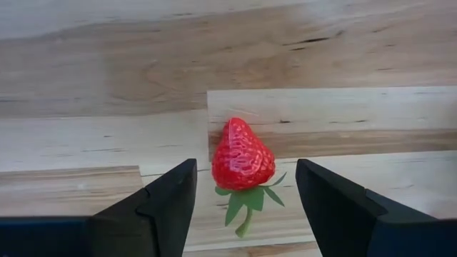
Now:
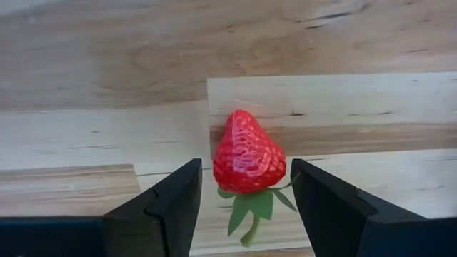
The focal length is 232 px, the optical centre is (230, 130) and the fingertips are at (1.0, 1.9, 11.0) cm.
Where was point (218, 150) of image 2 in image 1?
[216, 152]
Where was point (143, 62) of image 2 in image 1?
[152, 77]
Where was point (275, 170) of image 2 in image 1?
[265, 170]
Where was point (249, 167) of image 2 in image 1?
[243, 167]
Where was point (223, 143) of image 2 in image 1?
[220, 147]
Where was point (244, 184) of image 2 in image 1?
[239, 182]
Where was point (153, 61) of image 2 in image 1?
[161, 76]
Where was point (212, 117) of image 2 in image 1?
[212, 124]
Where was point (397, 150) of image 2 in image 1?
[372, 153]
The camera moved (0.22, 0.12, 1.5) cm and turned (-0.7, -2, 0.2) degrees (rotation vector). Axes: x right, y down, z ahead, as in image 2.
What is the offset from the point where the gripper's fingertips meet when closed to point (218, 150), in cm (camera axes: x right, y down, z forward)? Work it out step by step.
In image 1: (216, 152)
Lens distortion: small
Corrected for the turn = (216, 152) rotated by (0.7, 2, -0.2) degrees = (224, 149)
Parallax in x = 224 − 218 = 6 px, too small to triangulate
Depth by eye ≈ 9.7 cm
Right of the camera = (x − centre x) × depth / focal length = (218 − 230) × 9.7 / 232 = -0.5 cm
Down from the camera = (y − centre y) × depth / focal length = (150 − 130) × 9.7 / 232 = 0.8 cm
Offset = (right, down, depth) − fingertips = (-0.5, 0.8, 9.7) − (1.0, 1.9, 11.0) = (-1.5, -1.1, -1.3) cm
If I closed now, would that point be between the fingertips? maybe
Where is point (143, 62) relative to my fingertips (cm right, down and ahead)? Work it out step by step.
In image 1: (152, 77)
Lens distortion: small
Corrected for the turn = (152, 77) rotated by (0.7, 2, -0.2) degrees = (161, 75)
Parallax in x = 161 − 143 = 18 px
Pixels from centre = 161 − 230 = -69 px
Depth = (focal length × move right − pixels from centre × move ahead) / parallax = (232 × 0.22 − (-69) × 1.5) / 18 = (51.04 − (-103.5)) / 18 = 154.54 / 18 = 8.6 cm
Right of the camera = (x − centre x) × depth / focal length = (143 − 230) × 8.6 / 232 = -3.2 cm
Down from the camera = (y − centre y) × depth / focal length = (62 − 130) × 8.6 / 232 = -2.5 cm
Offset = (right, down, depth) − fingertips = (-3.2, -2.5, 8.6) − (1.0, 1.9, 11.0) = (-4.2, -4.4, -2.4) cm
If I closed now, would that point be between the fingertips? no
